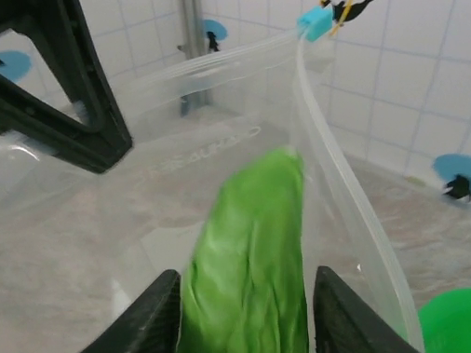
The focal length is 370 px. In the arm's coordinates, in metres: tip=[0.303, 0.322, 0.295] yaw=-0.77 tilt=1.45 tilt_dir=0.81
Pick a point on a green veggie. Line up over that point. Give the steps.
Green veggie: at (249, 248)
Going straight down, the gripper lands at: (246, 288)
Offset right in the picture: about 0.002 m
Offset up in the picture: about 0.001 m
Picture right, in the arm's axes = (cos(yaw), sin(yaw)) = (cos(-0.77), sin(-0.77)) = (0.718, -0.696)
Picture up, in the arm's axes = (-sin(yaw), cos(yaw)) = (0.696, 0.718)
Move = offset right * picture right + offset up * picture up = 0.002 * (0.718, -0.696) + 0.001 * (0.696, 0.718) = (0.002, -0.001) m
Target = tip + move = (0.303, 0.322) + (0.002, -0.001) = (0.305, 0.321) m
Distance to move = sqrt(0.002^2 + (-0.001)^2) = 0.002 m
Lined up to begin with (within 0.02 m)? 0.002 < 0.02, so yes
